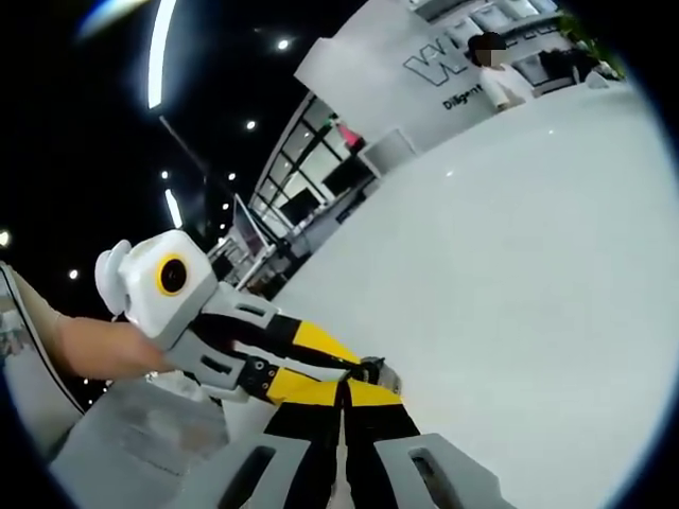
* **the spot at pixel x=337, y=314 depth from viewpoint:** 28.0 cm
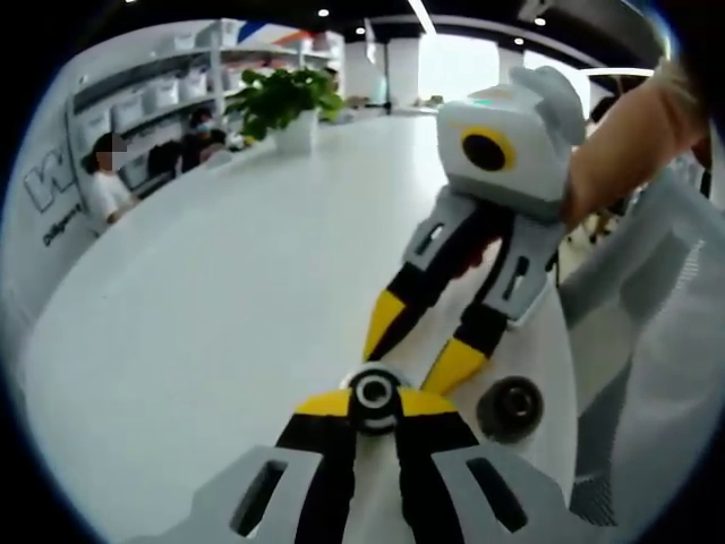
* **the spot at pixel x=204, y=427 depth from viewpoint:** 11.3 cm
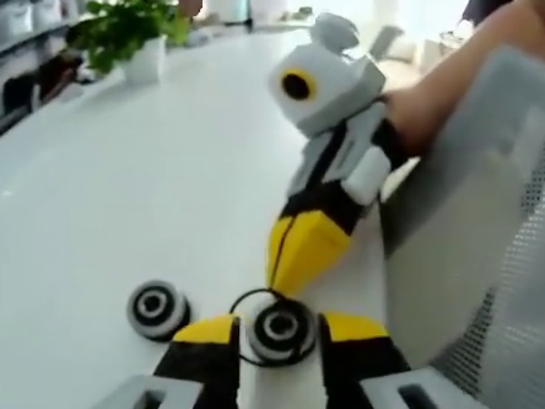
* **the spot at pixel x=228, y=280 depth from viewpoint:** 18.6 cm
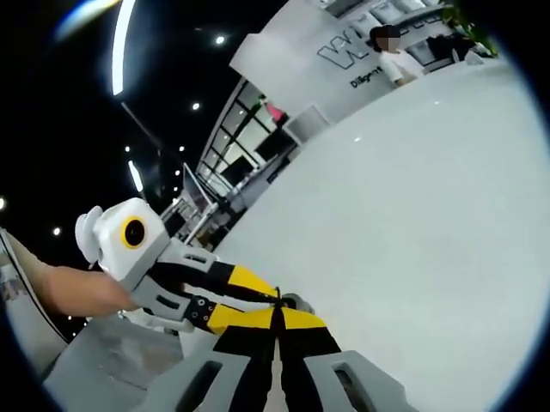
* **the spot at pixel x=159, y=239 depth from viewpoint:** 14.6 cm
